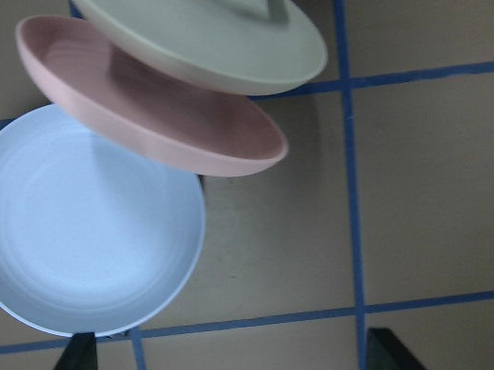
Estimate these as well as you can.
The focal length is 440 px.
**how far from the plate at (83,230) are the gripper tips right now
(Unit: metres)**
Around 0.285 m to the plate at (83,230).

